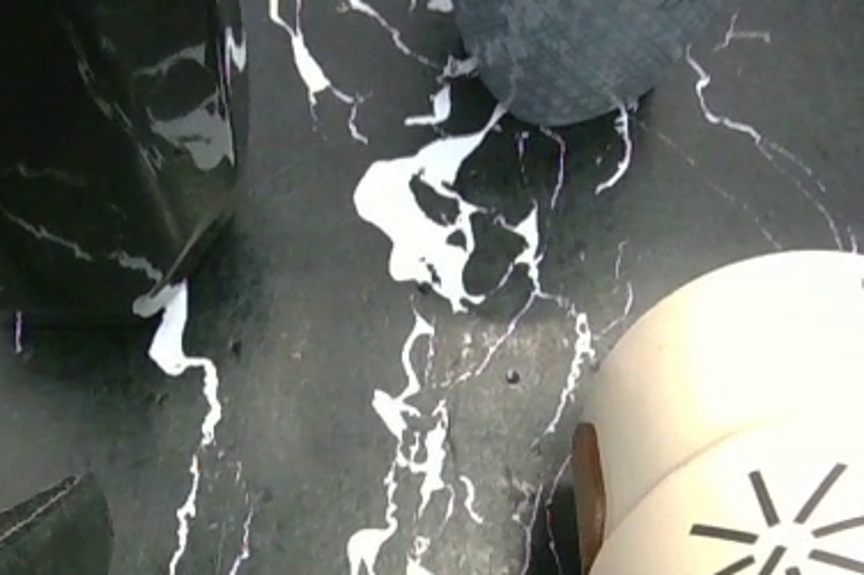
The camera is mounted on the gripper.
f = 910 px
> how far left or right do the fingers have to go to be in line with the mug at x=849, y=514
[mm]
47 millimetres right
> From where this photo was taken, how far away is the mug at x=849, y=514, in mm?
~85 millimetres
